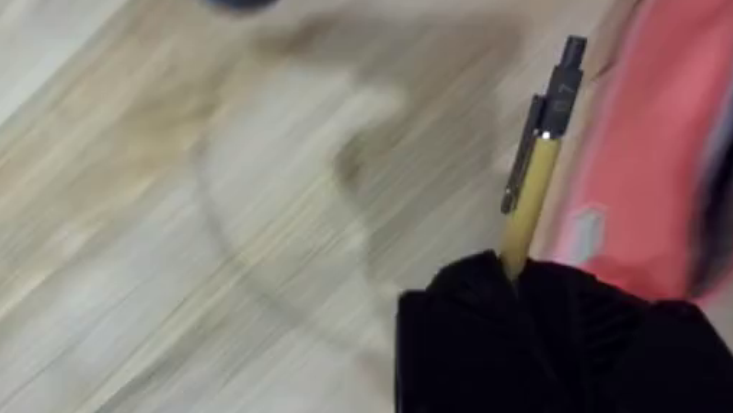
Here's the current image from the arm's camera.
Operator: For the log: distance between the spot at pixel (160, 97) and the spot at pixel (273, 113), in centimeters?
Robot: 7.4 cm
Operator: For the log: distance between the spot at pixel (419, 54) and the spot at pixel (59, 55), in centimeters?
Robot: 23.1 cm
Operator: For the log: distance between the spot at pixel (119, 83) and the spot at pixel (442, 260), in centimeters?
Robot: 24.3 cm
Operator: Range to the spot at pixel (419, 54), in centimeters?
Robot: 34.1 cm
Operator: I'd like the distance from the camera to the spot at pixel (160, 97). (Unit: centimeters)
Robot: 35.2 cm
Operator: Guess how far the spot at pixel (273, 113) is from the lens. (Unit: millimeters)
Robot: 351 mm
